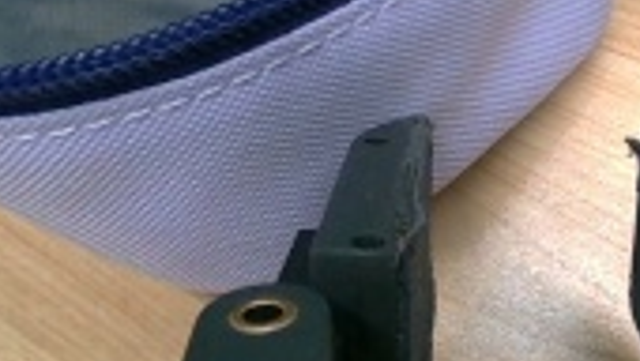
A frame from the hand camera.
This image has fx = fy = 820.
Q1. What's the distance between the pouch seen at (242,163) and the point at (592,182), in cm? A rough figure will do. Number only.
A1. 6

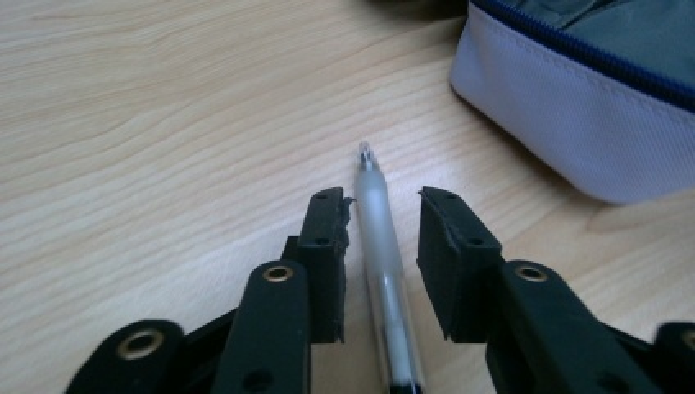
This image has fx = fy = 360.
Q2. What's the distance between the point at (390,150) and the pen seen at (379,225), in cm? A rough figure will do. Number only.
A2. 5

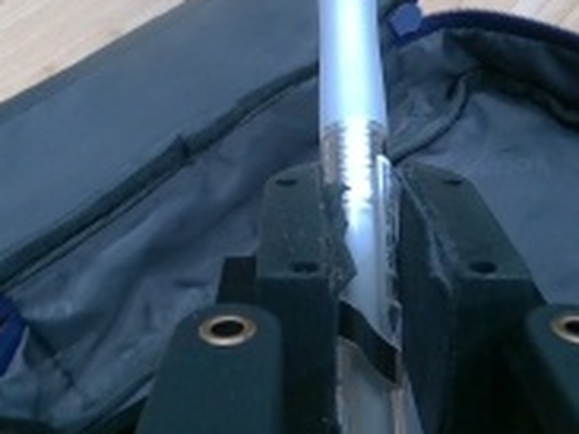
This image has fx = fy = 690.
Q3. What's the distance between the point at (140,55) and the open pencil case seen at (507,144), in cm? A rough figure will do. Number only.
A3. 14

